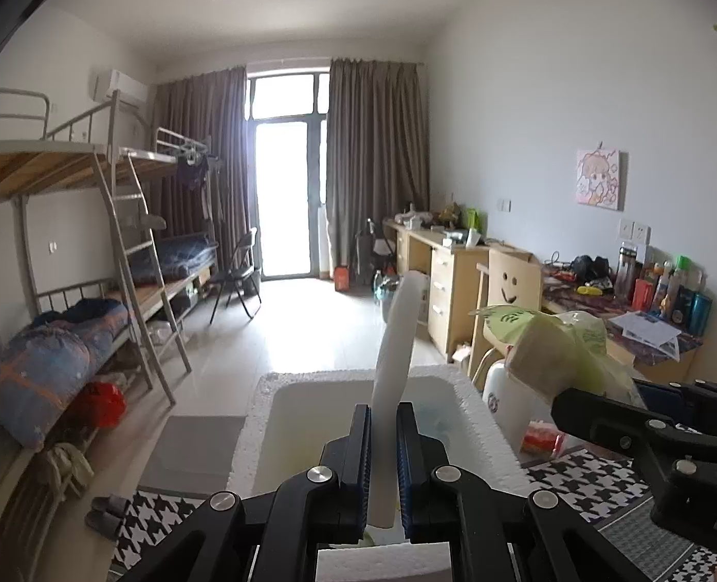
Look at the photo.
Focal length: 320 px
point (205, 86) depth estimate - 9.4 feet
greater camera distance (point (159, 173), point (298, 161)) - Point (298, 161)
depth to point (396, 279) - 8.6 feet
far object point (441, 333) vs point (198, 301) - Point (198, 301)
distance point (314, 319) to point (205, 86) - 10.1 feet
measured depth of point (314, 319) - 8.8 feet
